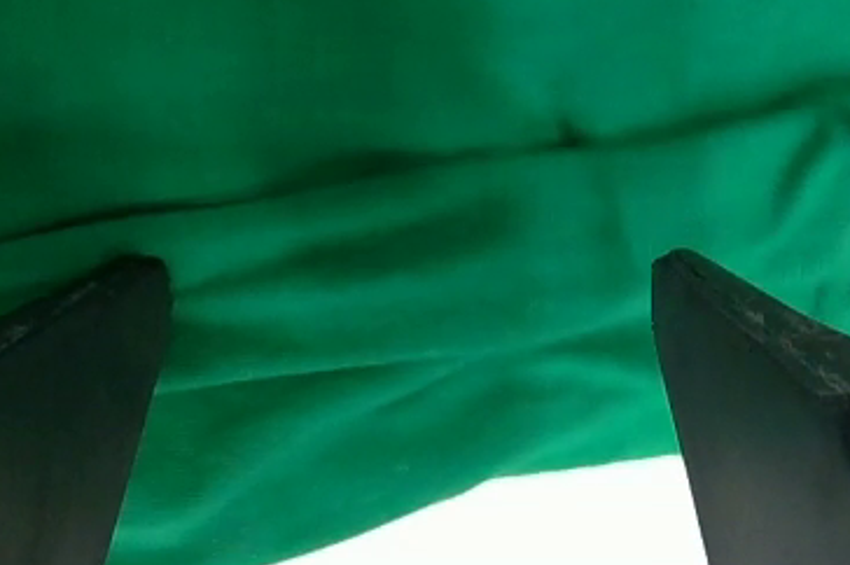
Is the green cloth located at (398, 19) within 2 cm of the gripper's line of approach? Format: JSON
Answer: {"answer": false}
